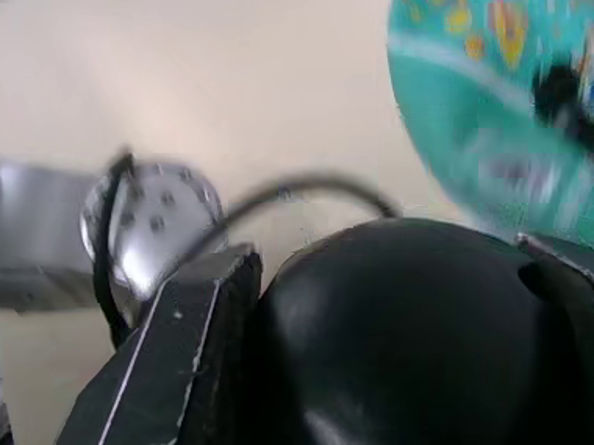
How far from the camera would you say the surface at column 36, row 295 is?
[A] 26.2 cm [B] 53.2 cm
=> A
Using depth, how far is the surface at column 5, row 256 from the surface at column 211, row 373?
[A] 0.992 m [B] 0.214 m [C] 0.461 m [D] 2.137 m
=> B
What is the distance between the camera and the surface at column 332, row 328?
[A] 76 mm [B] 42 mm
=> A
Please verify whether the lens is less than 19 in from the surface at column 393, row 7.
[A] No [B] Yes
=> B
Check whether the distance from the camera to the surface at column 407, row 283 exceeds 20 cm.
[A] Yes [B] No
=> B
